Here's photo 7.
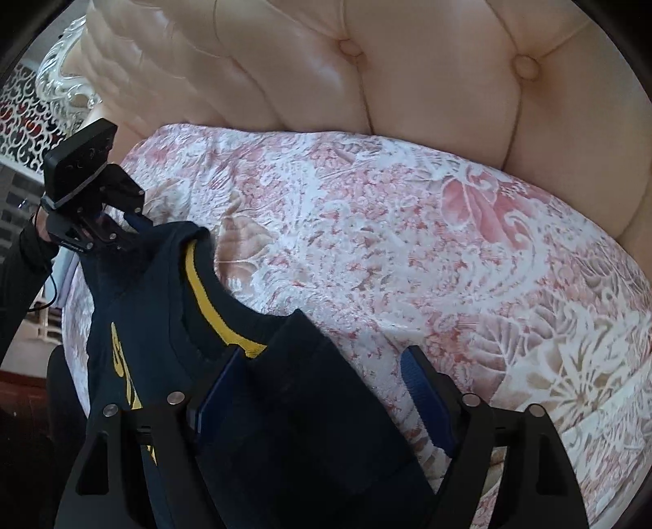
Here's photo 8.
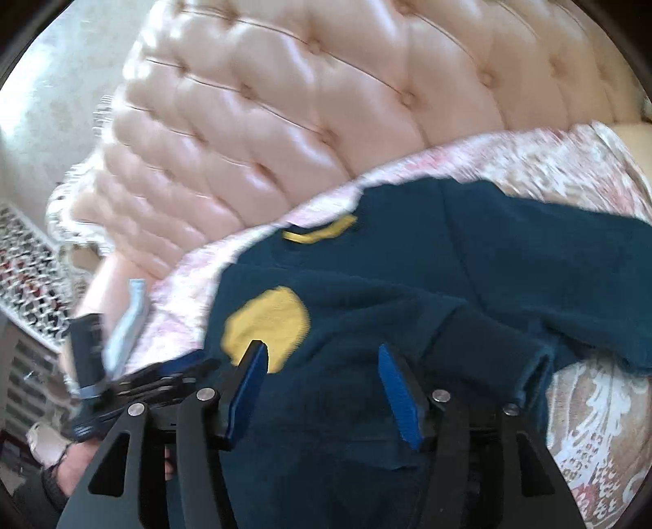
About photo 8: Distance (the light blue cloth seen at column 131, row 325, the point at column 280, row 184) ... 18.7 inches
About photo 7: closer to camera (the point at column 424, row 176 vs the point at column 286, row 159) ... the point at column 424, row 176
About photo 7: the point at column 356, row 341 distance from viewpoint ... 5.1 inches
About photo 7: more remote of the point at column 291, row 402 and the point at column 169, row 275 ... the point at column 169, row 275
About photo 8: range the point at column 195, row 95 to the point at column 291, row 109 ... 6.9 inches
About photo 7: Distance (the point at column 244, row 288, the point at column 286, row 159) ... 4.8 inches
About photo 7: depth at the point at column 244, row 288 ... 6.5 inches
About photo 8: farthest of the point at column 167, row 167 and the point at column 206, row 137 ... the point at column 167, row 167
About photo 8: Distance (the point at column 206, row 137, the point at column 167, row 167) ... 5.3 inches
